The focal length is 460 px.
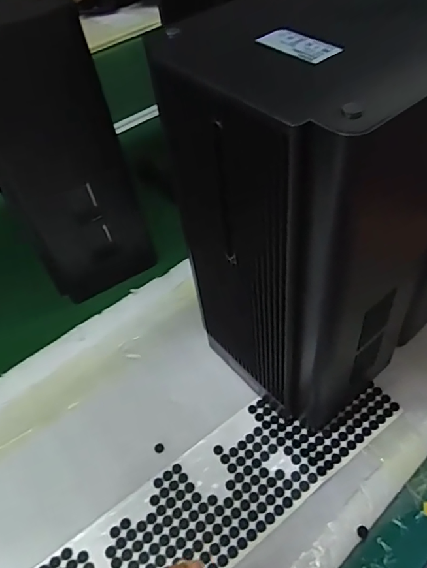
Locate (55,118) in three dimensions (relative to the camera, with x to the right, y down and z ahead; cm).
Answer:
(-16.6, -17.5, 48.5)

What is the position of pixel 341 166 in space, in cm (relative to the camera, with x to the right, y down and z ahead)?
(6.6, -6.2, 23.6)

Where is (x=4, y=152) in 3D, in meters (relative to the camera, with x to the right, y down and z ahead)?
(-0.212, -0.134, 0.471)

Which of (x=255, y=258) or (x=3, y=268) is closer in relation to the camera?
(x=255, y=258)

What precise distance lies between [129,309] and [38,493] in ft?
0.755

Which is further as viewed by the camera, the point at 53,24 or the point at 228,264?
the point at 53,24

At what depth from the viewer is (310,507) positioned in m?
0.440

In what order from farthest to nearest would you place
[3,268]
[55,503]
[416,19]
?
[3,268]
[55,503]
[416,19]

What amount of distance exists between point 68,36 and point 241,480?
46.3 centimetres

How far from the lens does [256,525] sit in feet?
1.427

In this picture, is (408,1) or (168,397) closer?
(408,1)

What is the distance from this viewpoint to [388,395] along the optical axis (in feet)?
1.633

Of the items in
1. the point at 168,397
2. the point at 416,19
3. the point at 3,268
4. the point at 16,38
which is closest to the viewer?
the point at 416,19

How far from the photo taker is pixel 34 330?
0.936 meters

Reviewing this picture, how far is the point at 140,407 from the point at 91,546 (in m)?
0.138

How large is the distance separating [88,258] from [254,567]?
39.3 centimetres

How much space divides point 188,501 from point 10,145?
395mm

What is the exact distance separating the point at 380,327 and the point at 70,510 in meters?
0.343

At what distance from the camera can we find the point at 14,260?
90.4 cm

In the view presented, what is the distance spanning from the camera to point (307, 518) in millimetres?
436

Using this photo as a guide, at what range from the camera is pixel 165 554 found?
430 millimetres

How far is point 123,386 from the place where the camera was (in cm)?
54.4

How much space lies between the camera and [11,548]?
0.444 metres
